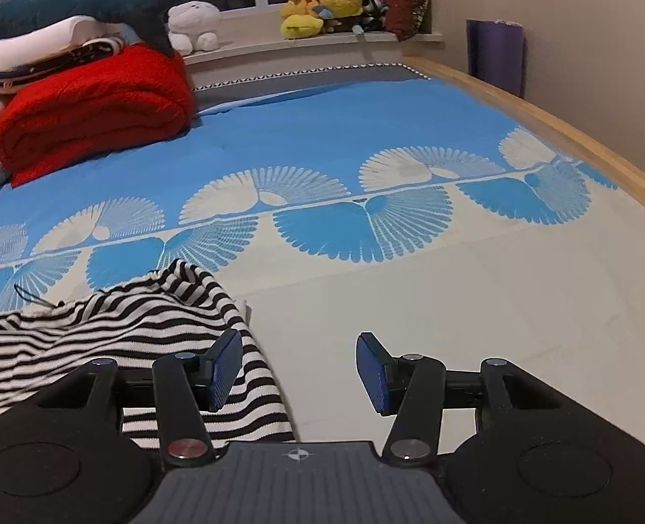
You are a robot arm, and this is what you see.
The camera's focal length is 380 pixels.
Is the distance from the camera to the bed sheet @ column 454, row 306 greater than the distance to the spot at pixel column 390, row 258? No
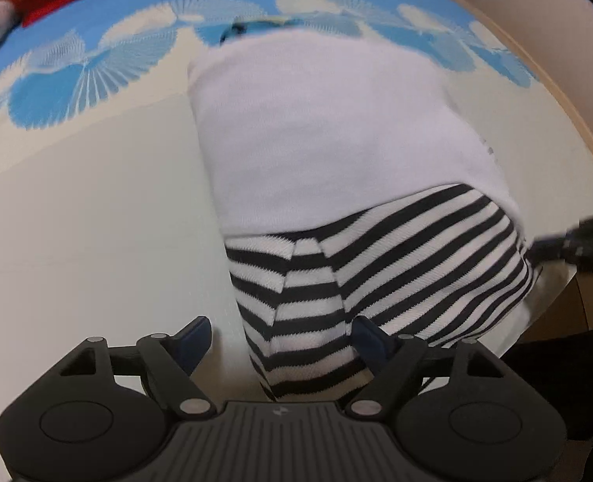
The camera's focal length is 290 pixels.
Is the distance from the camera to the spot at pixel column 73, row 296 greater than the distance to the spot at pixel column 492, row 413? Yes
